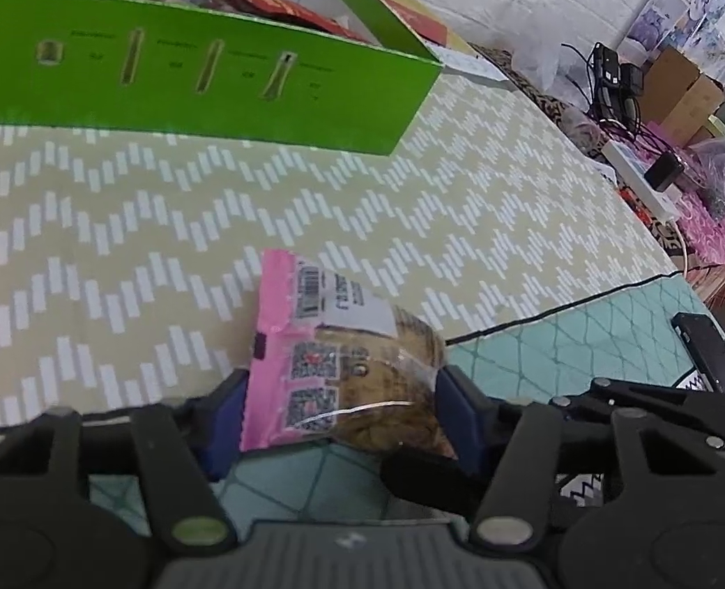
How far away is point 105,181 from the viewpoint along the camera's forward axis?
199mm

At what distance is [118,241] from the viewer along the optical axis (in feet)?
0.606

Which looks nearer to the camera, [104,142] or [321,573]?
[321,573]

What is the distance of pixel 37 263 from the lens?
162mm

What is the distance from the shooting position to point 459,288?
0.862 ft

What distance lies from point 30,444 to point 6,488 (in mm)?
20

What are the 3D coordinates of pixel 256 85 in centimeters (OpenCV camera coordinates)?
(-5.1, -10.0, 23.3)

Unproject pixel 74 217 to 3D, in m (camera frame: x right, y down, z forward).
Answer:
(-0.114, -0.029, 0.180)

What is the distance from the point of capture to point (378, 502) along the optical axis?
16.9 centimetres

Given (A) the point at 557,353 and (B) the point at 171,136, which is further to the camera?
(A) the point at 557,353

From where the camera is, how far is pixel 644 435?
88 millimetres

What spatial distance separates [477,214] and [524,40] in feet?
2.564

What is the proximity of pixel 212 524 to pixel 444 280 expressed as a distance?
8.28 inches

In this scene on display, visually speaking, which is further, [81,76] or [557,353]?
[557,353]

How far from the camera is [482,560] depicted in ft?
0.186

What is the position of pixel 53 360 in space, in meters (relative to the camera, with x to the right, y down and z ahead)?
(-0.099, 0.023, 0.145)

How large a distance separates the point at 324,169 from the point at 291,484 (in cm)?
17.4

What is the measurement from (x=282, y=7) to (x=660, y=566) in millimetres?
307

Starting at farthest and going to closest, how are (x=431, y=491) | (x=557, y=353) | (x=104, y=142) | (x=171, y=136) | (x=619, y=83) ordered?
(x=619, y=83)
(x=557, y=353)
(x=171, y=136)
(x=104, y=142)
(x=431, y=491)

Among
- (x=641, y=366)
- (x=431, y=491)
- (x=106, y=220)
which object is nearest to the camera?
(x=431, y=491)

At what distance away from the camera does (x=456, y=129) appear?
0.394 m

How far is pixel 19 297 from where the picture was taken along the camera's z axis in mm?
151

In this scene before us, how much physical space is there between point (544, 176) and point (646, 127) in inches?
40.81
